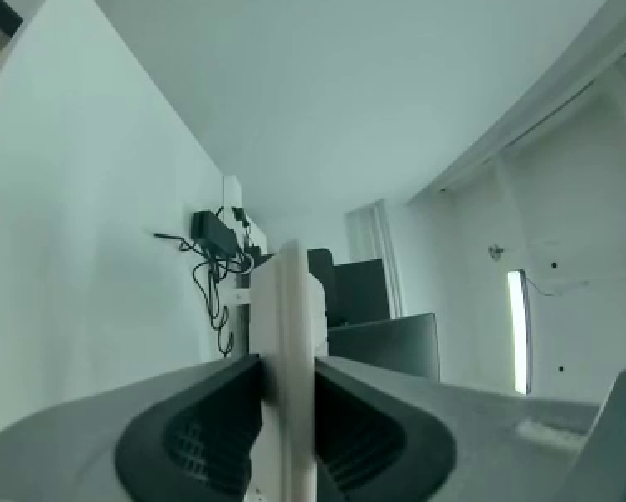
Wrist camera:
Operator: whats closer to the camera the spot at [271, 27] or the spot at [387, 152]
Robot: the spot at [271, 27]
Operator: Compute the depth of the spot at [239, 143] in camera coordinates. Measure in centimeters.
Robot: 111.6 cm
Operator: what is distance between the spot at [271, 27] and the spot at [231, 208]
Measure in centimeters.
Robot: 61.4 cm
Operator: Would you say the spot at [417, 220] or the spot at [286, 80] is farther from the camera?
Robot: the spot at [417, 220]
Operator: The spot at [239, 143] and the spot at [387, 152]: distance, in centimeters?
Robot: 90.1 cm
Operator: The spot at [301, 163] closer than 100 cm to the lens?
Robot: no
Operator: So how far away from us is the spot at [231, 208] in this picture, in centimeters?
Robot: 48.9 cm
